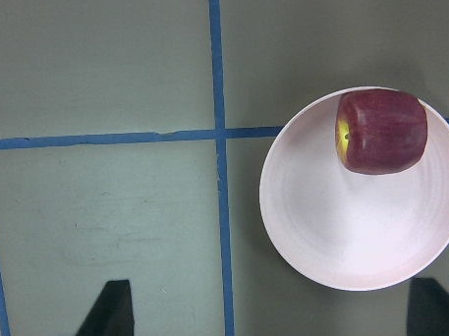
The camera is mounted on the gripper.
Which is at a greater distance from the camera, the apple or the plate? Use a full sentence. Between the apple and the plate, the one lying at greater depth is the plate.
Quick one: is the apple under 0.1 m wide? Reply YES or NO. YES
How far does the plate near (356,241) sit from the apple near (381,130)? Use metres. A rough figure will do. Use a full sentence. The distance of the apple from the plate is about 0.14 m.
